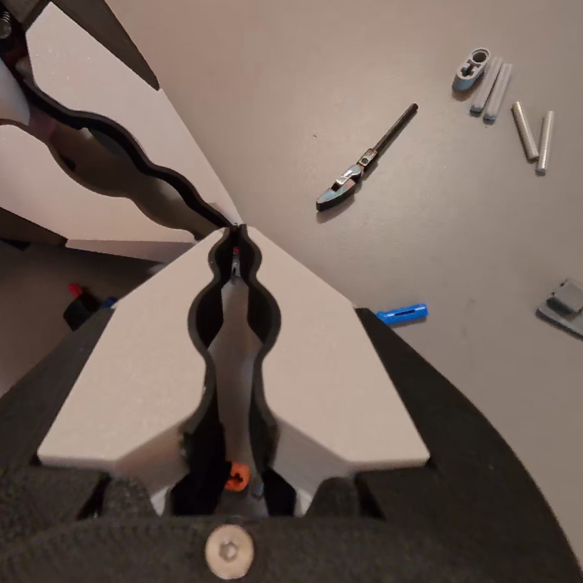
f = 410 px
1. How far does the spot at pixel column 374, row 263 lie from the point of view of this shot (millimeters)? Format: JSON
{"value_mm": 166}
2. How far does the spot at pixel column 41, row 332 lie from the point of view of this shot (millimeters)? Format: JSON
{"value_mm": 178}
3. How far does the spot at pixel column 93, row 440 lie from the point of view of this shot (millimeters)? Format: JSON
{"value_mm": 63}
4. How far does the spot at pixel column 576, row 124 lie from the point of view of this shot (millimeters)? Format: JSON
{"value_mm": 167}
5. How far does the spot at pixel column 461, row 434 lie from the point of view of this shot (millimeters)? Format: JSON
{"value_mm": 74}
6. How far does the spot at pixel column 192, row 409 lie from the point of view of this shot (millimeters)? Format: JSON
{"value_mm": 71}
